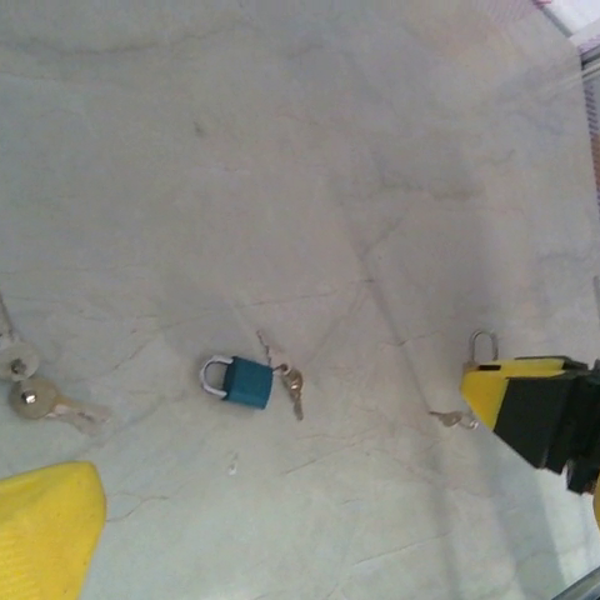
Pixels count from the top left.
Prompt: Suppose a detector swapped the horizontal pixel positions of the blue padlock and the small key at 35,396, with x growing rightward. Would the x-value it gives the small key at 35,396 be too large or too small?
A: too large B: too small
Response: A

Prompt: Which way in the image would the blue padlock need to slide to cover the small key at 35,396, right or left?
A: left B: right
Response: A

